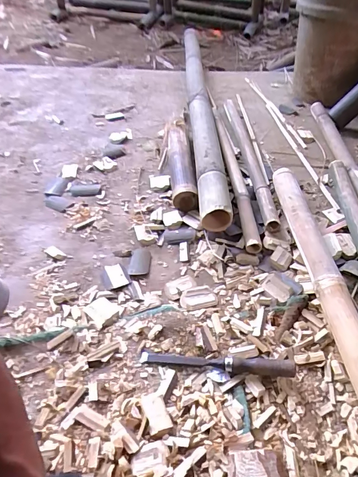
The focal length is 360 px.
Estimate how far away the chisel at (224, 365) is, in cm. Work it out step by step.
Endpoints: (139, 361), (296, 369)
Real size ≈ 25.0 cm
Size in pixels = sqrt((296 - 139)^2 + (369 - 361)^2) = 157 px
Distance from the camera = focal length * real size / size in pixels = 360 * 25.0 / 157 = 57.3 cm
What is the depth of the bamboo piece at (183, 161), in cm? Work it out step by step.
Endpoints: (176, 121), (186, 212)
Real size ≈ 24.2 cm
Size in pixels = sqrt((186 - 176)^2 + (212 - 121)^2) = 92 px
Distance from the camera = focal length * real size / size in pixels = 360 * 24.2 / 92 = 94.7 cm
